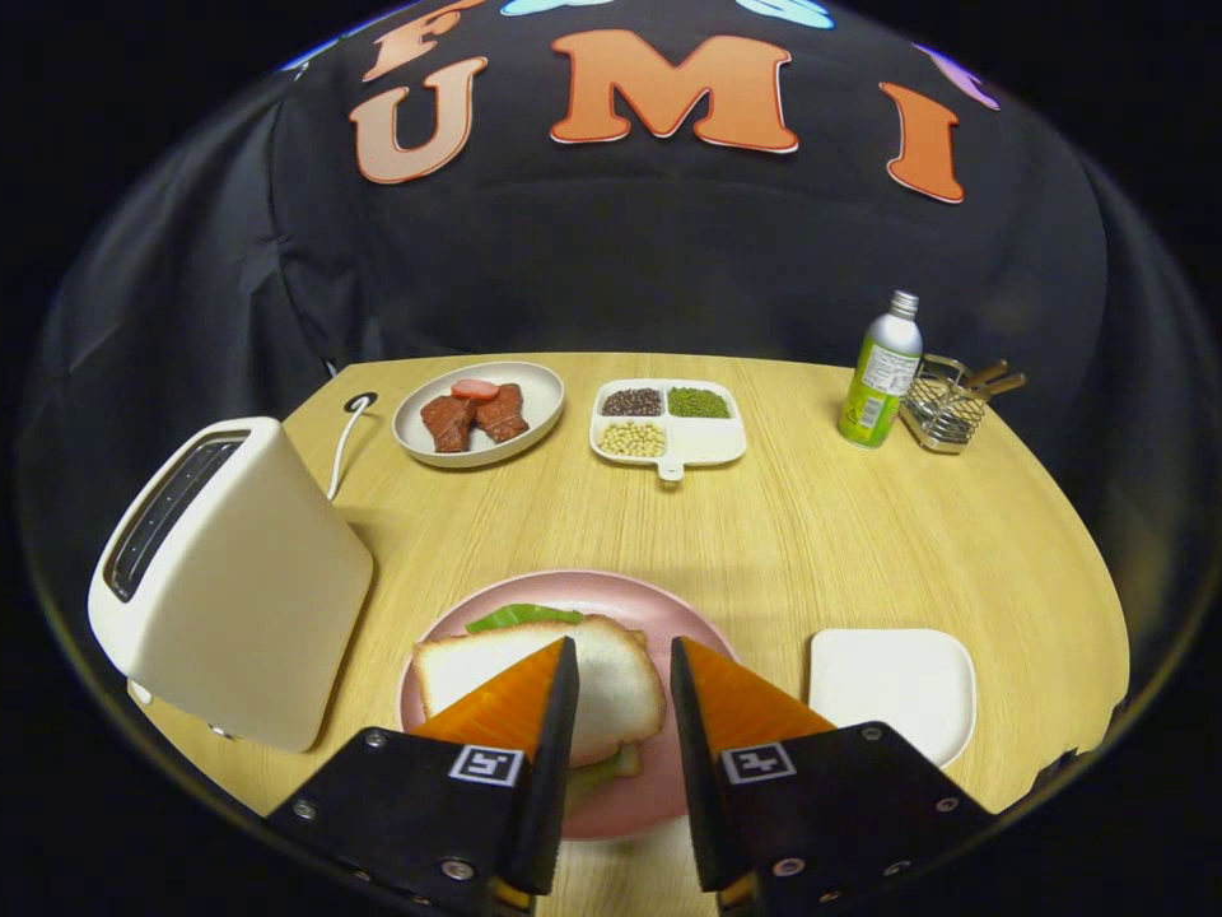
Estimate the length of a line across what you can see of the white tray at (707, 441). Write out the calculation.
Physical span ≈ 16.3 cm
Opposite edges: (589, 429), (744, 429)
Apparent span = 744 − 589 = 155 px
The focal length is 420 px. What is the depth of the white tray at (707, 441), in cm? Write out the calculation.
Distance = focal length × physical span / apparent span = 420 × 16.3 / 155 = 44.2 cm
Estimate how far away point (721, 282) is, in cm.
58.3
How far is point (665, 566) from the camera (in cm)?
30.6
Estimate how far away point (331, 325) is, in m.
0.71
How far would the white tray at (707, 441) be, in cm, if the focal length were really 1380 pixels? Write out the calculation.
Distance = focal length × physical span / apparent span = 1380 × 16.3 / 155 = 145.1 cm
